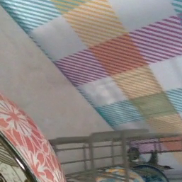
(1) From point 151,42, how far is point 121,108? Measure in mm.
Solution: 221 millimetres
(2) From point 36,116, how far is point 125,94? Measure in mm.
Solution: 234 millimetres
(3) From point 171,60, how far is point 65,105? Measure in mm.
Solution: 229 millimetres
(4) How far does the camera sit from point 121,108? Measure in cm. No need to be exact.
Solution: 70 centimetres
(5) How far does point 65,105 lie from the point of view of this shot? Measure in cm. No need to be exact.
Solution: 59 centimetres
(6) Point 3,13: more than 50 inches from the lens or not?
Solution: nope
